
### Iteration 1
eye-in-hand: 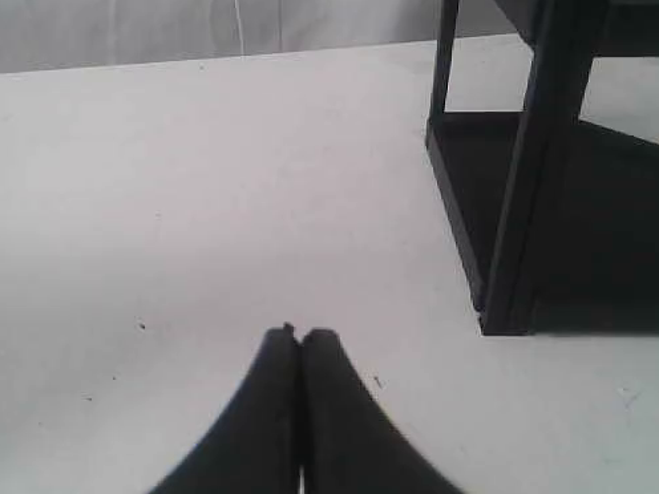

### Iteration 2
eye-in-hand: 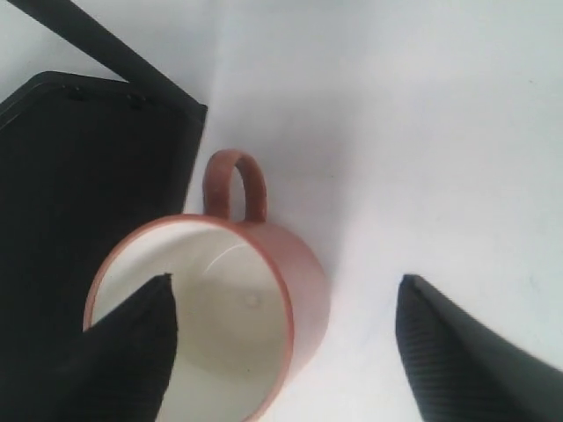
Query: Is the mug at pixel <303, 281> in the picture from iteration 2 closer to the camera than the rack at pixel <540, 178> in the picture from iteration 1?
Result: yes
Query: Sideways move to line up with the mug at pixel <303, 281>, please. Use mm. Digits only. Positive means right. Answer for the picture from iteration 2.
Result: 8
